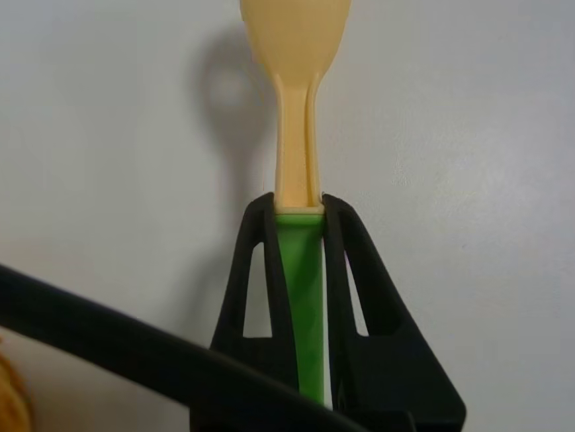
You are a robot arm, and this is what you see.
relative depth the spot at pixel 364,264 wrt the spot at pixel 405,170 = -0.050 meters.
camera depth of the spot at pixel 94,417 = 0.157 meters.
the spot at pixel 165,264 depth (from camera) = 0.166 meters.
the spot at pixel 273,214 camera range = 0.138 meters.
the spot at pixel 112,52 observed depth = 0.182 meters.
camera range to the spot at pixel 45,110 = 0.178 meters.
